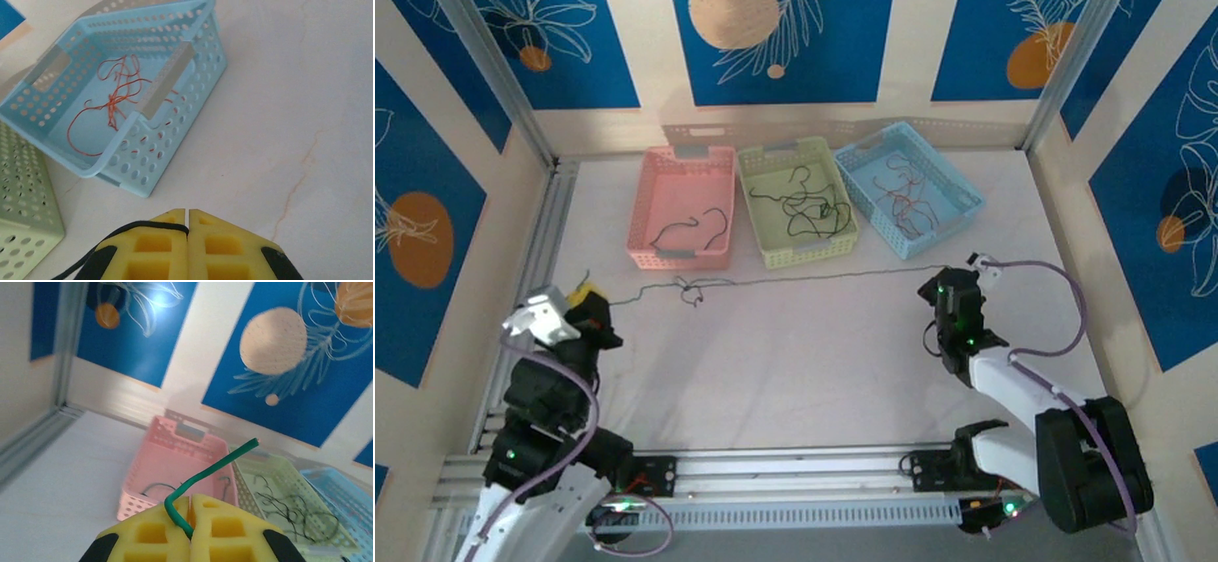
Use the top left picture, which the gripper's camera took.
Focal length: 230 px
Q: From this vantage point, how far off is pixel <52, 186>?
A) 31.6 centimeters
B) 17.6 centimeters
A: A)
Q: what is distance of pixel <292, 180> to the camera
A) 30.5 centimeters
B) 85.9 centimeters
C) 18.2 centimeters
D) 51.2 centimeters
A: C)
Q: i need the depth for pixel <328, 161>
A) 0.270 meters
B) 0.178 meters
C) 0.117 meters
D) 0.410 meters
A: B)
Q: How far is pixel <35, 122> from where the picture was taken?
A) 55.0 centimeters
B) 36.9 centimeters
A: B)
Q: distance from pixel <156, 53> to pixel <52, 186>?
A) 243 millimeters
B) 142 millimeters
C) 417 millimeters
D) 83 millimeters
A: A)
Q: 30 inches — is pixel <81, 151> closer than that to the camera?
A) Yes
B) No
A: A)
